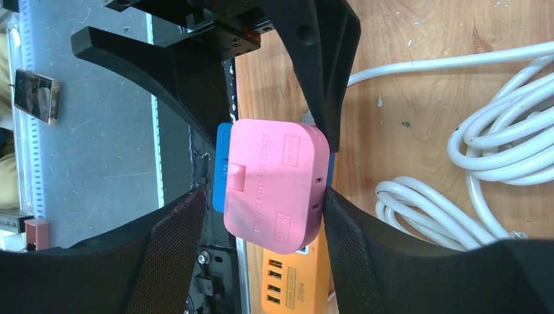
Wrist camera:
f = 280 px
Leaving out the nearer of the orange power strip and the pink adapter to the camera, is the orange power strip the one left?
yes
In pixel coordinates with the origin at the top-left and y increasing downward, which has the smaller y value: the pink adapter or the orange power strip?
the pink adapter
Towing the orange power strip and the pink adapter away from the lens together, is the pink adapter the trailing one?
yes
